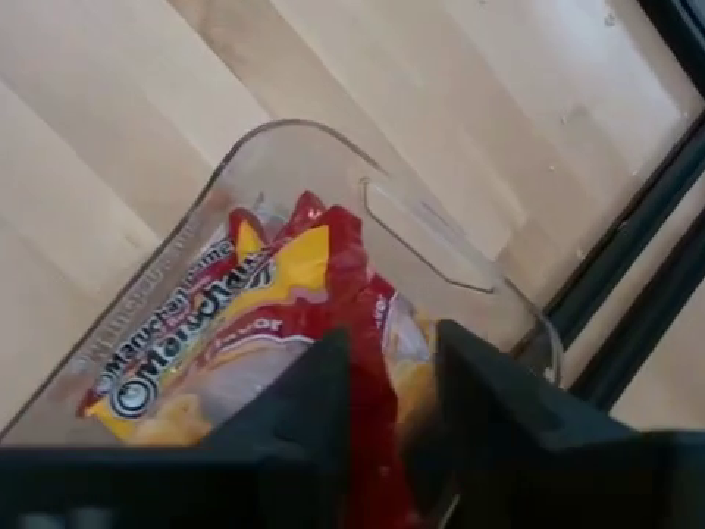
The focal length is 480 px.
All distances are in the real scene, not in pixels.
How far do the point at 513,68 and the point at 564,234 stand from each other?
0.120 m

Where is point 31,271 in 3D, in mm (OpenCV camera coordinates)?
(-159, 3, 232)

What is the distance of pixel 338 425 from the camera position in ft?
0.240

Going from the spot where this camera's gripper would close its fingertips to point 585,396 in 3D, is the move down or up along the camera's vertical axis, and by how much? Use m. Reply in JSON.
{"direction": "down", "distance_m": 0.067}

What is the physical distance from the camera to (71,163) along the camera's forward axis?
0.240 m

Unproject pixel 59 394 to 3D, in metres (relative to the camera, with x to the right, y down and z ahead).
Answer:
(-0.146, 0.065, 0.233)

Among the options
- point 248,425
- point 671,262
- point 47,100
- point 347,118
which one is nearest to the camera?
point 248,425

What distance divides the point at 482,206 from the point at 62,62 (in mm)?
255

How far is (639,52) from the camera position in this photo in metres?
0.364

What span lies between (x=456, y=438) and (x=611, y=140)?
0.337 meters

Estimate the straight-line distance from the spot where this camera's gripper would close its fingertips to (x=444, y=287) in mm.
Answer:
199

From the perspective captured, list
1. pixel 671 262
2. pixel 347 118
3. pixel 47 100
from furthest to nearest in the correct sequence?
pixel 671 262 > pixel 347 118 > pixel 47 100

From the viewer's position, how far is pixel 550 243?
1.079ft

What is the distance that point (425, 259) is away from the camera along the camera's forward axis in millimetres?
298

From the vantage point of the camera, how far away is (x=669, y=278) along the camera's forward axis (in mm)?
338

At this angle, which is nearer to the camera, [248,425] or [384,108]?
[248,425]

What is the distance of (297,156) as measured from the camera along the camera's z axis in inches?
10.90

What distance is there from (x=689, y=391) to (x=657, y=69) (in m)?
0.244

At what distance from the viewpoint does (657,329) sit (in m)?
0.329

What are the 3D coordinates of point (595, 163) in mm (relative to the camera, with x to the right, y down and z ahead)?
(176, -73, 345)

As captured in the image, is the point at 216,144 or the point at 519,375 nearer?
the point at 519,375

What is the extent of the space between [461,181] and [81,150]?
221 mm

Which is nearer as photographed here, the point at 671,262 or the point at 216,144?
the point at 216,144

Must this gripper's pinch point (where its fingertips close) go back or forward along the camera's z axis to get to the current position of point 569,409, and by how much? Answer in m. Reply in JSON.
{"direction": "back", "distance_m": 0.045}

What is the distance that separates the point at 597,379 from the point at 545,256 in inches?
3.43

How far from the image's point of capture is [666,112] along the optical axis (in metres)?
0.369

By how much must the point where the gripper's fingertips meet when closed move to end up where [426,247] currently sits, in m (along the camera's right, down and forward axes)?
(0.037, -0.029, 0.190)
